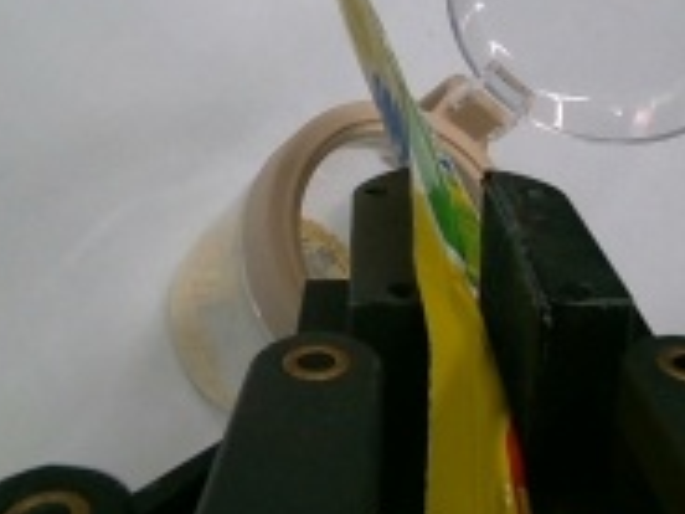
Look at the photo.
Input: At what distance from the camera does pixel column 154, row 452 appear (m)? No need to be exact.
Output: about 0.26 meters
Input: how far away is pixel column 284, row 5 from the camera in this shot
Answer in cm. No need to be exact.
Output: about 33 centimeters
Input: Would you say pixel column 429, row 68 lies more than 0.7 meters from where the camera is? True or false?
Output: false
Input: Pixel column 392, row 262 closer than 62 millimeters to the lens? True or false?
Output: false
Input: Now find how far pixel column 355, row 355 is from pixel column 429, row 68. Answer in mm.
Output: about 297 millimeters
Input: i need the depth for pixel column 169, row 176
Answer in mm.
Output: about 292 millimeters
